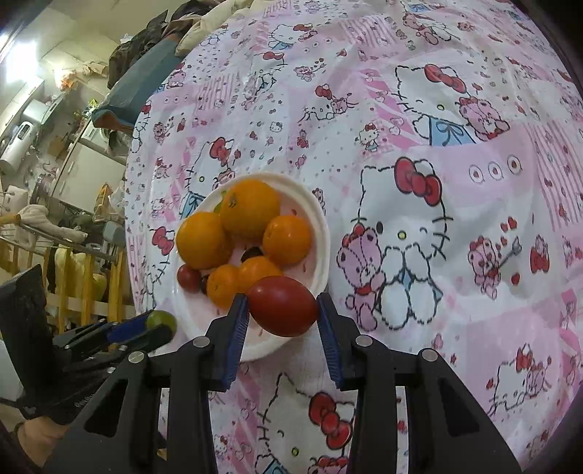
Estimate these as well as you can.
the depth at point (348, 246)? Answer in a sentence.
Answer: In camera coordinates, point (348, 246) has a depth of 0.175 metres.
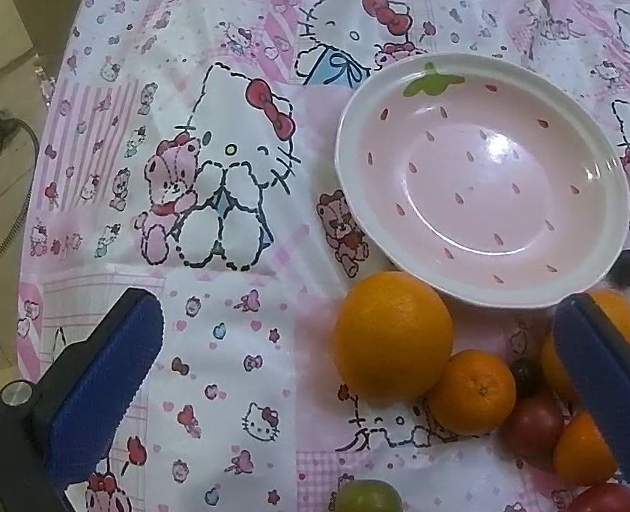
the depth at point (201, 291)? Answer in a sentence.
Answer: In camera coordinates, point (201, 291) has a depth of 0.229 metres.
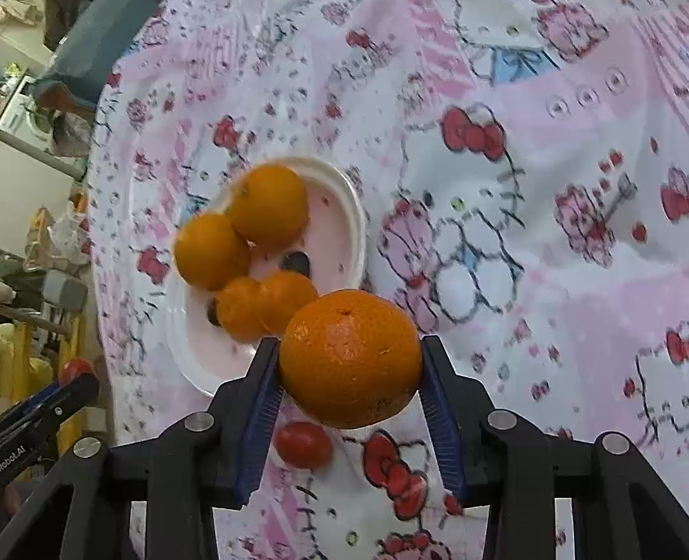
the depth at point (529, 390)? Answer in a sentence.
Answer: In camera coordinates, point (529, 390) has a depth of 0.174 metres.
